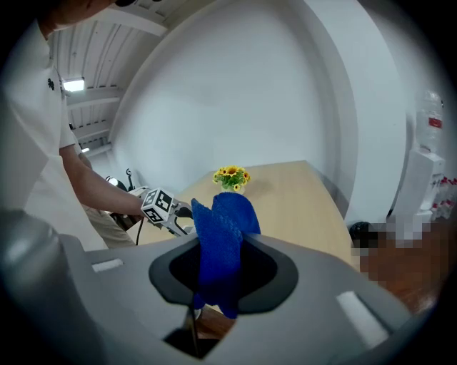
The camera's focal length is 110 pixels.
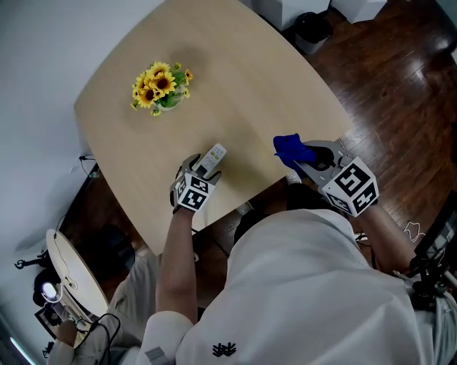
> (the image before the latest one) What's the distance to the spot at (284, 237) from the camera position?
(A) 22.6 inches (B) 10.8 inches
(B) 10.8 inches
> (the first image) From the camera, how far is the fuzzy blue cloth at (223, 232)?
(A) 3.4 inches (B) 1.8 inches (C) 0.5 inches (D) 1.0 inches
(A) 3.4 inches
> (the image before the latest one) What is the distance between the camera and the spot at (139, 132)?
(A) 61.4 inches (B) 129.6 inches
(A) 61.4 inches
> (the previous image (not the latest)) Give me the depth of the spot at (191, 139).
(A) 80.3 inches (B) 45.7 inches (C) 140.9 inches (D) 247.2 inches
(B) 45.7 inches
